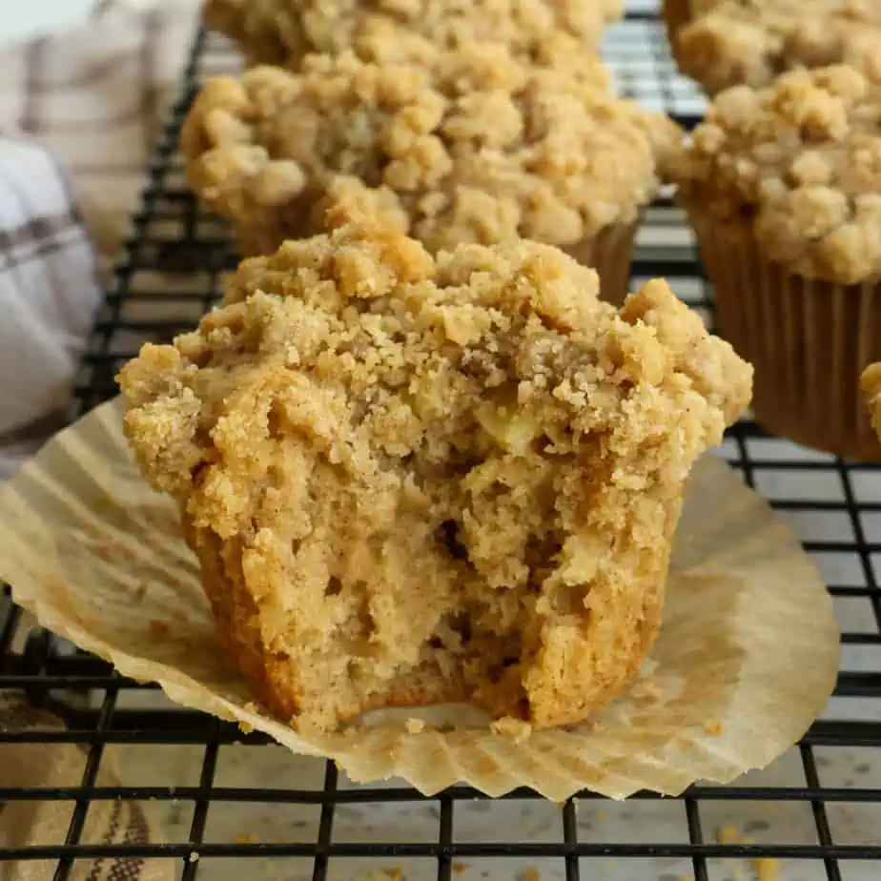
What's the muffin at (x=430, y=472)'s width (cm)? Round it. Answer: 7 centimeters
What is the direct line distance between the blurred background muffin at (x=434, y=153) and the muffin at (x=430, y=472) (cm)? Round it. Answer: 6 centimeters
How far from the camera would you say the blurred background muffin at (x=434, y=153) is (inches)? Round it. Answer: 11 inches
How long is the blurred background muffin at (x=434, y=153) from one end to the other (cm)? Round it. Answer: 8 centimeters
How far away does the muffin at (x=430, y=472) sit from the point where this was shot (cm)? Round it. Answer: 25 centimeters
